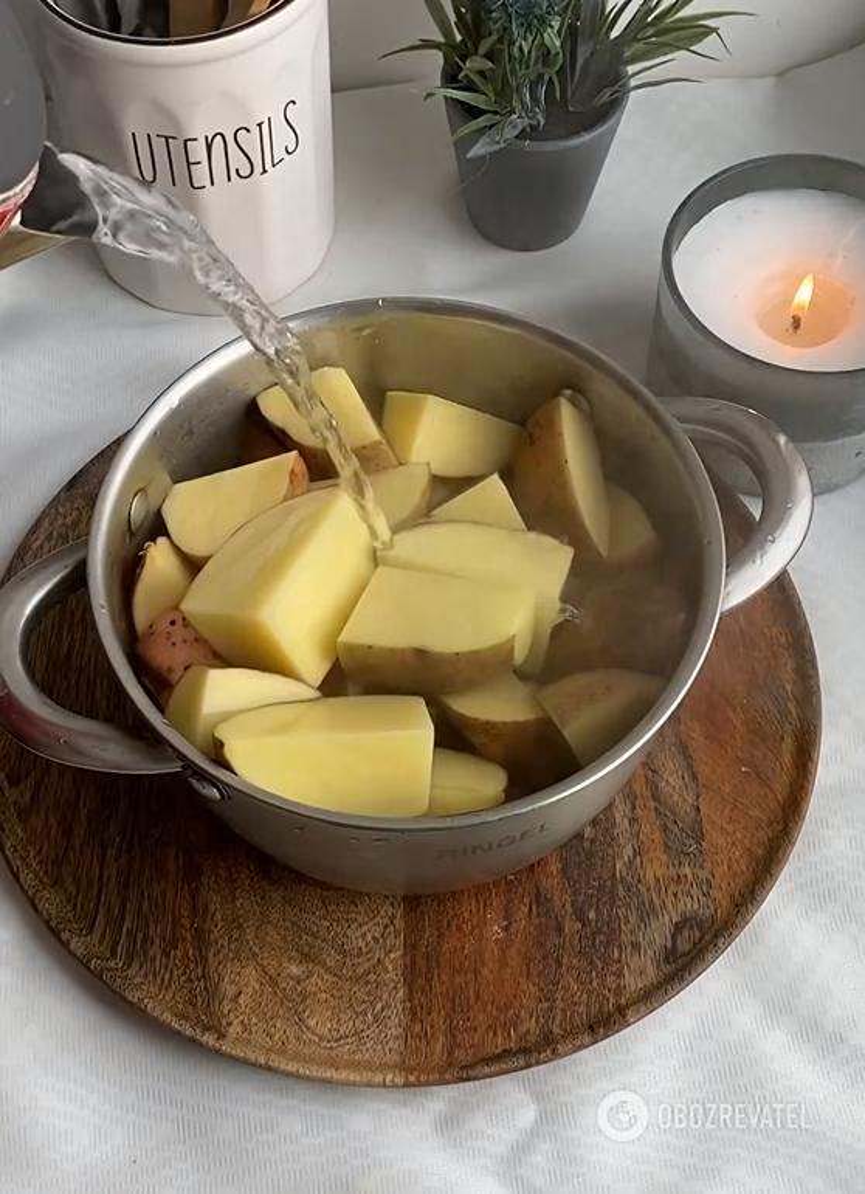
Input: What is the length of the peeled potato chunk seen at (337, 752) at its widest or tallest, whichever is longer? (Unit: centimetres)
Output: About 6.6 centimetres, I think.
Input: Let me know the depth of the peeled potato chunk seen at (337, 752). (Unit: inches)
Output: The peeled potato chunk seen at (337, 752) sits about 24.2 inches away.
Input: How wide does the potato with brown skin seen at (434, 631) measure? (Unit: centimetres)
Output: The potato with brown skin seen at (434, 631): about 3.9 centimetres.
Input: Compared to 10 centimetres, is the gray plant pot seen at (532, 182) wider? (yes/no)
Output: No
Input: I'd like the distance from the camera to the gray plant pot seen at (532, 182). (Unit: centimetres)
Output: It's 77.8 centimetres away.
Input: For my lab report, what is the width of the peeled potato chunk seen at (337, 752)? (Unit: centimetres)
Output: About 3.5 centimetres across.
